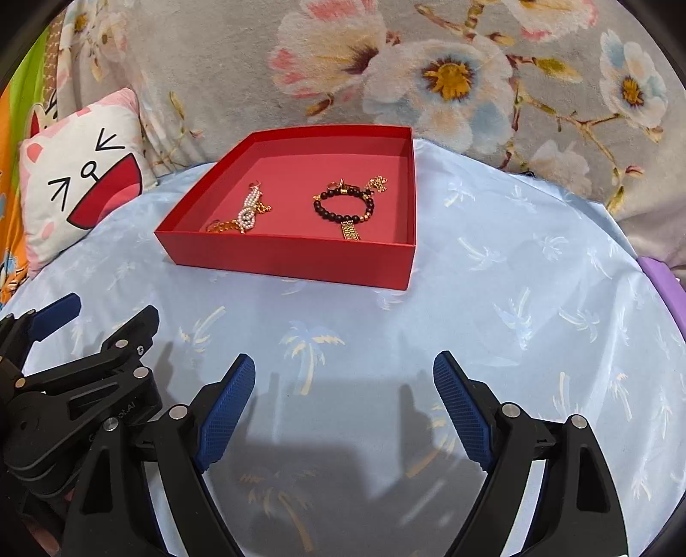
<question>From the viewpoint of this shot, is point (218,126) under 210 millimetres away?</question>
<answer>Nope.</answer>
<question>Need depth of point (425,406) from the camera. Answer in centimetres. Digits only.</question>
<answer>13.7</answer>
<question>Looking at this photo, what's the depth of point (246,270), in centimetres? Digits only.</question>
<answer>22.4</answer>
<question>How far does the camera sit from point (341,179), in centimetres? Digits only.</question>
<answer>28.9</answer>
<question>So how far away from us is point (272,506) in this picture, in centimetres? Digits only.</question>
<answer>9.5</answer>
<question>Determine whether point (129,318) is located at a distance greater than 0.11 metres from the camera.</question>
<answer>Yep.</answer>
